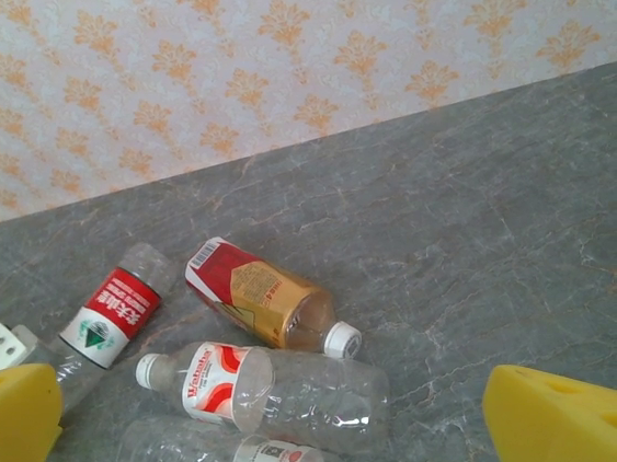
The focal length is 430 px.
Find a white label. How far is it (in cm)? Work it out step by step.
Location: (89, 334)
Edges: (73, 320), (117, 354)
Span in the image = √((117 - 73)² + (354 - 320)²) = 56 px
True span ≈ 5.8 cm
Depth = focal length · true span / span in the image = 430 · 5.8 / 56 = 44.5 cm
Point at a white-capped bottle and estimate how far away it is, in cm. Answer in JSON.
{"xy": [164, 452], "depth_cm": 32.0}
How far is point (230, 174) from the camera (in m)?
0.602
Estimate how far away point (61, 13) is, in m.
0.487
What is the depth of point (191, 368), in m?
0.354
